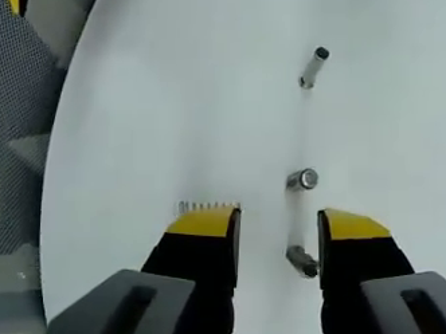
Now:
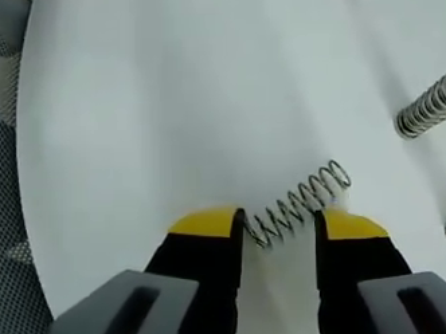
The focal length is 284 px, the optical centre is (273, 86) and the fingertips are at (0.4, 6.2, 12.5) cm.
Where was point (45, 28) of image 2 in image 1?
[109, 17]
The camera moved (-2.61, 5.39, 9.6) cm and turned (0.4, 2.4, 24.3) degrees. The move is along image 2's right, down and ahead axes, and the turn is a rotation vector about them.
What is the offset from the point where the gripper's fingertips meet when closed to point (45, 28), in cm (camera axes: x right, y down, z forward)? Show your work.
Same point in image 1: (109, 17)
Lens distortion: too large to triangulate
Depth ≈ 17.5 cm
Right of the camera ≈ -18.9 cm
Down from the camera ≈ -4.8 cm
From the fingertips = (right, down, depth) - fingertips = (-18.9, -4.8, 17.5) - (0.4, 6.2, 12.5) = (-19.3, -11.0, 5.0) cm
Between the fingers? no
